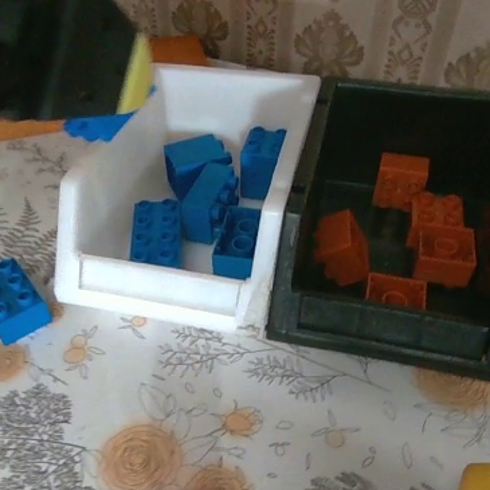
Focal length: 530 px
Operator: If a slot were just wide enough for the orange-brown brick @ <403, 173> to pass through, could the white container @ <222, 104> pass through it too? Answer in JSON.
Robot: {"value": "no"}
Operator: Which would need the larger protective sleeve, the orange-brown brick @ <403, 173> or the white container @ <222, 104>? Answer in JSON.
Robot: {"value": "the white container"}
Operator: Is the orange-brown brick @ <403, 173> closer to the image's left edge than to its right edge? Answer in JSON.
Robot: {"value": "no"}
